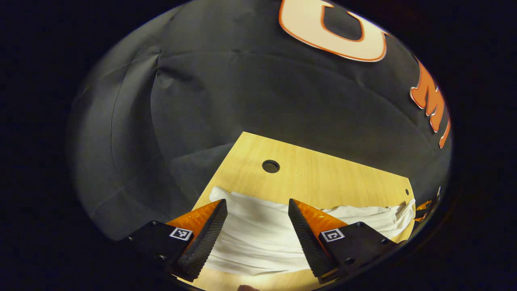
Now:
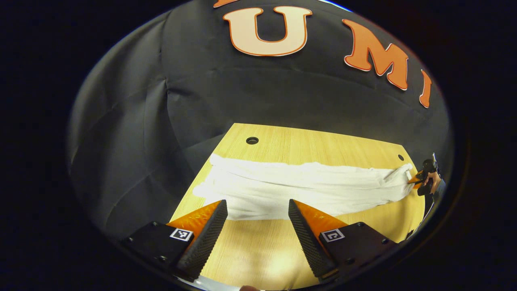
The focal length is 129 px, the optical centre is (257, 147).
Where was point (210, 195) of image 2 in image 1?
hidden
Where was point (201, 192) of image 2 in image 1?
hidden
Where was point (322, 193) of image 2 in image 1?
hidden
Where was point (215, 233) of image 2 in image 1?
on the gripper
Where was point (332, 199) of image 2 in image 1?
hidden
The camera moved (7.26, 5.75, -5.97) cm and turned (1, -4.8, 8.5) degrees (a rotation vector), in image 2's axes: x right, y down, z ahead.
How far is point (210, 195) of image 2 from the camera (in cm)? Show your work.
In image 1: hidden, so can't triangulate
Estimated depth ≈ 29.8 cm
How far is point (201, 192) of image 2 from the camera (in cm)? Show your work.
In image 1: hidden, so can't triangulate
Estimated depth ≈ 30.6 cm
